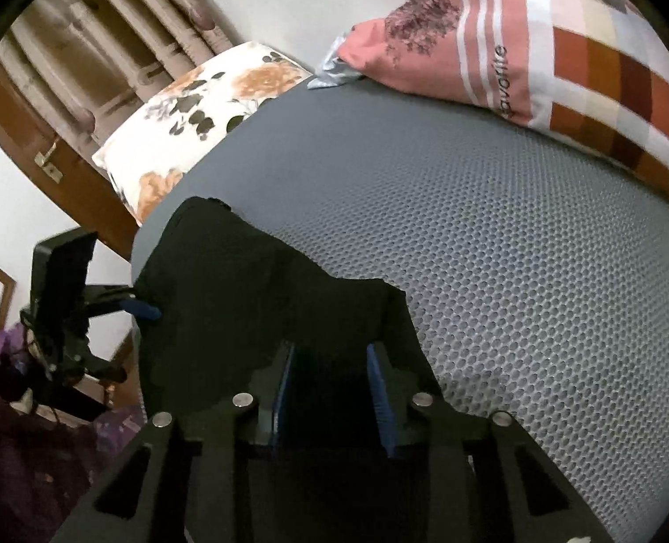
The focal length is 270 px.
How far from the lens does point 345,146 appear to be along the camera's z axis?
272 millimetres

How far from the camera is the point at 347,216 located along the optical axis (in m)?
0.214

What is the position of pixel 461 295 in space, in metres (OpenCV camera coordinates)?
(0.072, 0.013, 0.140)

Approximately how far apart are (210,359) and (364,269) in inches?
4.98

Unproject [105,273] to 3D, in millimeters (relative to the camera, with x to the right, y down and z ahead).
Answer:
(-1211, 2, 1056)

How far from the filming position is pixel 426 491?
0.139 ft

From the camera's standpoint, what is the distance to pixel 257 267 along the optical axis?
192mm

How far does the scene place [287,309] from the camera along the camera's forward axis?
6.62 inches

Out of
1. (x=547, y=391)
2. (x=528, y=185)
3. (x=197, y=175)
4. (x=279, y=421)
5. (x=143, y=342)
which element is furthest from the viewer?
(x=197, y=175)

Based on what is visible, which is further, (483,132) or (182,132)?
(182,132)

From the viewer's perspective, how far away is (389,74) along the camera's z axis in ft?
0.850

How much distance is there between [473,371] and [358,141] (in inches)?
9.68

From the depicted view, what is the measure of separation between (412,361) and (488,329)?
0.145ft

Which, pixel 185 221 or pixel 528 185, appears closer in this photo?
pixel 528 185

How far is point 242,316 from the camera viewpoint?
0.582ft

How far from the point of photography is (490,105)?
17.9 centimetres

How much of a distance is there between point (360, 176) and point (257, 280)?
129mm
